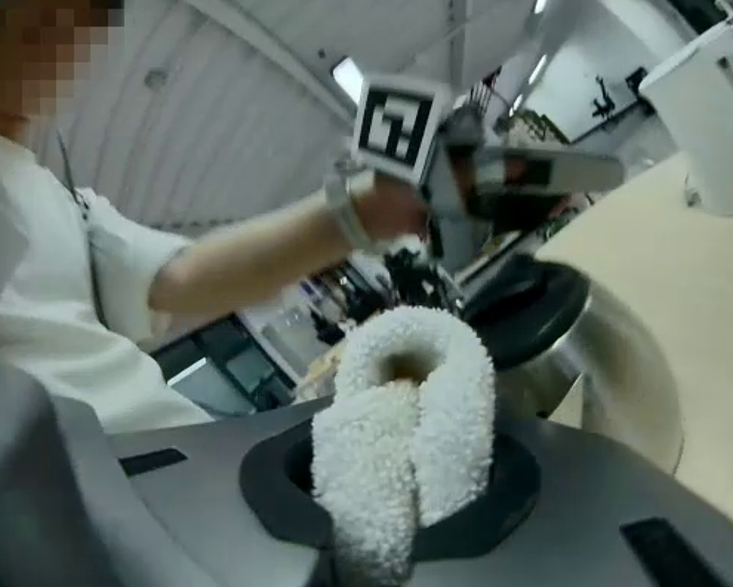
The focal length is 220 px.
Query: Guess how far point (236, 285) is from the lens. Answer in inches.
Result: About 8.7in from the camera.
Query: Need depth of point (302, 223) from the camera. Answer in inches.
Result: Close to 8.0in.
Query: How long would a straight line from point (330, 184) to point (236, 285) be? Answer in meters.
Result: About 0.140m, straight-line.
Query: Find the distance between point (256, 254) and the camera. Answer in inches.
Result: Maybe 8.4in.
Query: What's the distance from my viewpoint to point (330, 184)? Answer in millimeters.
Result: Roughly 190mm from the viewpoint.
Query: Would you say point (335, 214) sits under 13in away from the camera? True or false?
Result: True.
